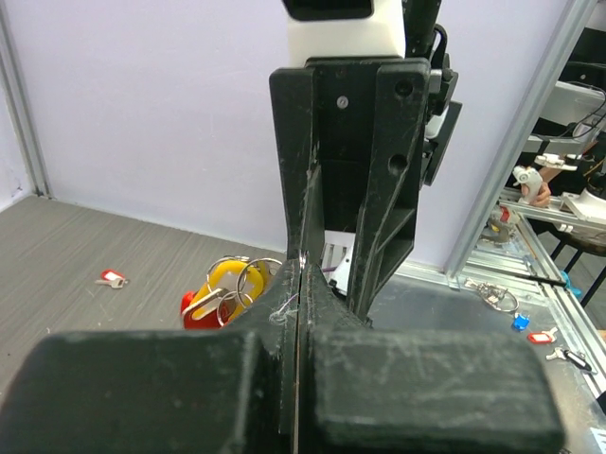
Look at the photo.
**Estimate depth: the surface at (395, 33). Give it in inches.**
The distance from the camera to the surface at (395, 33) is 6.8 in.

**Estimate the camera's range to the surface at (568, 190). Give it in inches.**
From the viewpoint of this photo, the surface at (568, 190) is 53.0 in away.

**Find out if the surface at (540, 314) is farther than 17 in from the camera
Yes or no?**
yes

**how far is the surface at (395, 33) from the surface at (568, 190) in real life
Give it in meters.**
Measured in 3D, the distance from the surface at (568, 190) to the surface at (395, 33) is 1.500 m.

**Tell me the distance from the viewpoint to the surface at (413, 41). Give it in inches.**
Looking through the camera, the surface at (413, 41) is about 8.9 in away.

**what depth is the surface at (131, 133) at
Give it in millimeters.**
The distance between the lens and the surface at (131, 133) is 801 mm.

